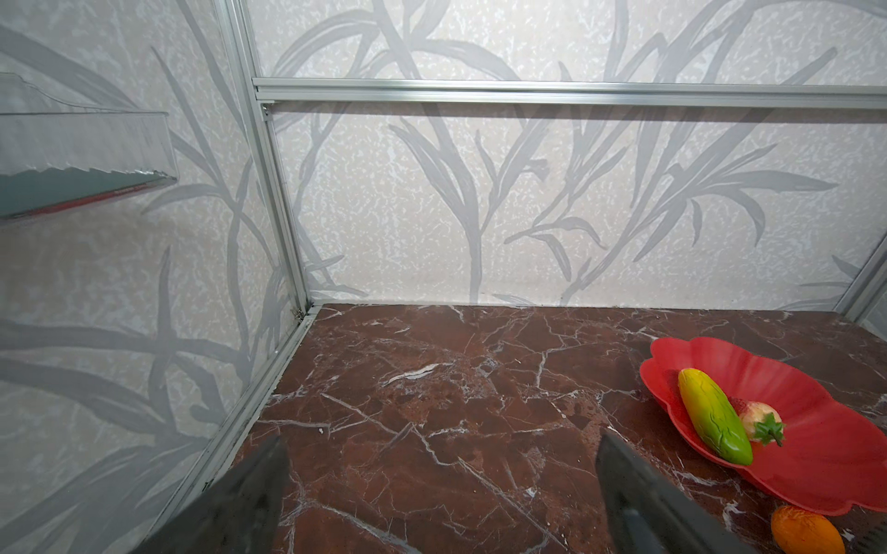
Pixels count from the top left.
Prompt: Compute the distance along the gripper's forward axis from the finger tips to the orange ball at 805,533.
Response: approximately 9.8 centimetres

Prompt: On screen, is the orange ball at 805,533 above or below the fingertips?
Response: below

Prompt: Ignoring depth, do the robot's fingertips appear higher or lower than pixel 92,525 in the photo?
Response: higher

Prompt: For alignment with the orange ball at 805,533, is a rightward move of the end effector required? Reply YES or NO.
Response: YES

